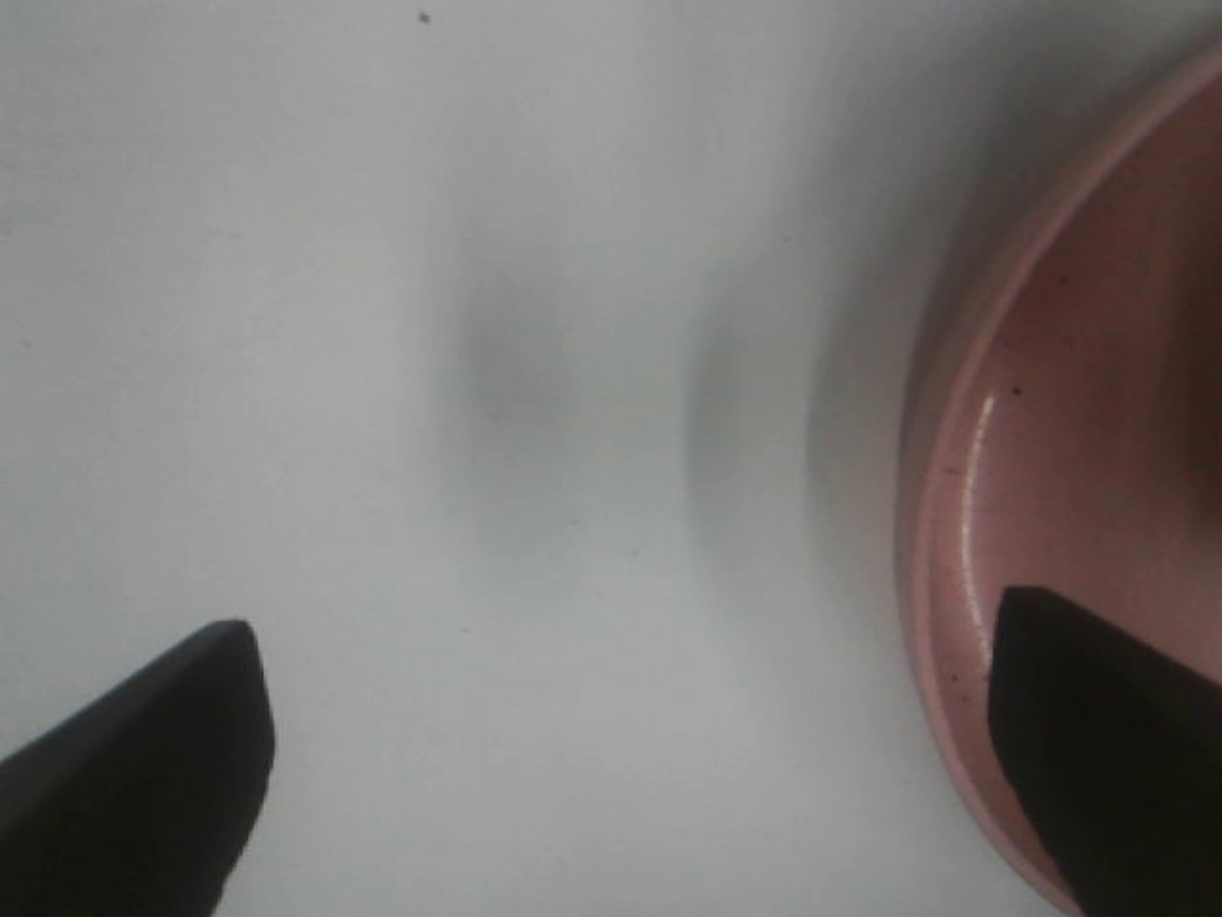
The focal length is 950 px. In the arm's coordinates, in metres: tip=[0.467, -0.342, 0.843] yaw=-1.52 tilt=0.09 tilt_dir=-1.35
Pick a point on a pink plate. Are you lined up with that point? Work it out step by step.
Pink plate: at (1070, 421)
Where the gripper would land: (587, 465)
Gap right in the picture ≈ 0.100 m
Gap up in the picture ≈ 0.010 m
Picture right, in the arm's axes = (cos(yaw), sin(yaw)) = (cos(-1.52), sin(-1.52)) = (0.051, -0.999)
Picture up, in the arm's axes = (-sin(yaw), cos(yaw)) = (0.999, 0.051)
Move = gap right × picture right + gap up × picture up = 0.100 × (0.051, -0.999) + 0.010 × (0.999, 0.051) = (0.015, -0.099) m
Goal = tip + move = (0.467, -0.342) + (0.015, -0.099) = (0.482, -0.441) m
Distance to move = √(0.015² + (-0.099)²) = 0.100 m
Lined up (within 0.02 m)? 0.100 ≥ 0.02, so no
